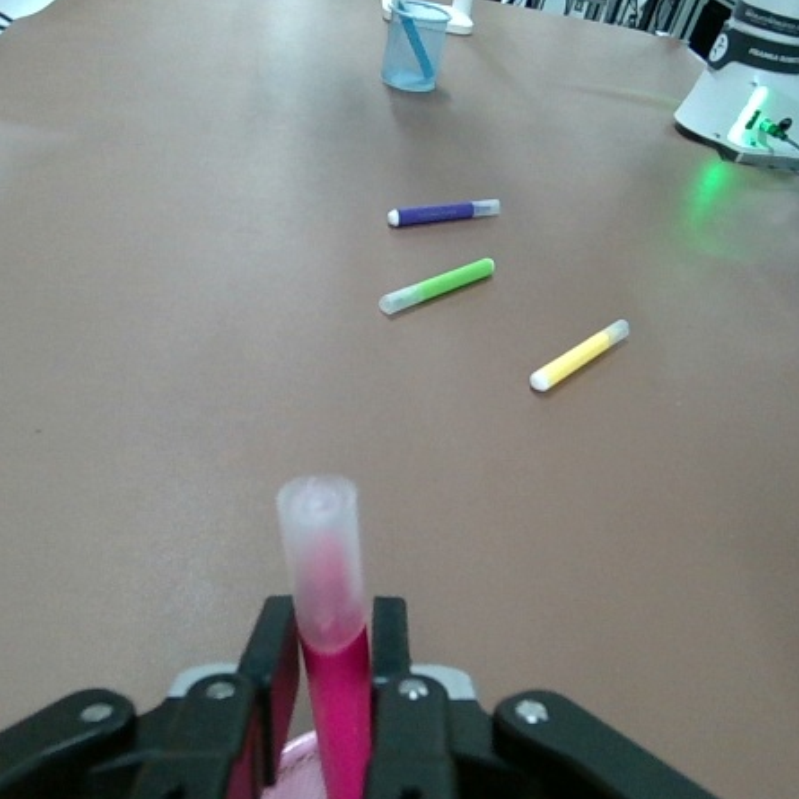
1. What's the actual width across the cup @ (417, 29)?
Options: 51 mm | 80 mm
80 mm
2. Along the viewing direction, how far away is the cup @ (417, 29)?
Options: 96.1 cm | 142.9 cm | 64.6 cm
96.1 cm
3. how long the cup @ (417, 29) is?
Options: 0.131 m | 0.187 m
0.131 m
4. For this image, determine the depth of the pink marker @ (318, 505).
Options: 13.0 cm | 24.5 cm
13.0 cm
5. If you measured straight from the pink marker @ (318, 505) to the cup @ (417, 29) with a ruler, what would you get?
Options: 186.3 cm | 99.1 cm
99.1 cm
